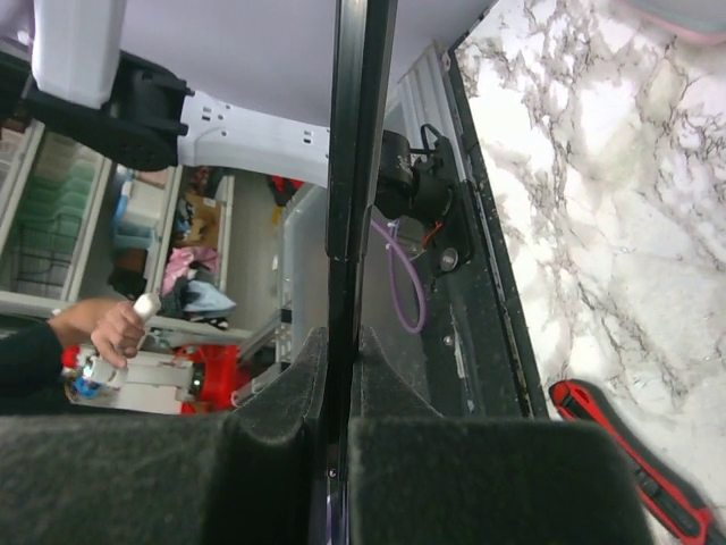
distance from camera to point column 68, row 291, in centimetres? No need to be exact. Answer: 186 centimetres.
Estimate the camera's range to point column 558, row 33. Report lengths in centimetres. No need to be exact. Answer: 50 centimetres or so.
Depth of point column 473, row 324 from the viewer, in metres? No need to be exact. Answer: 0.52 metres.
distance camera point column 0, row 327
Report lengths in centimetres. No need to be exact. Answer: Somewhere near 184 centimetres.
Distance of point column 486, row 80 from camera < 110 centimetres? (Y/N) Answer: Y
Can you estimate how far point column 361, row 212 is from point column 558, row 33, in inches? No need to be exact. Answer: Roughly 21 inches in a straight line.
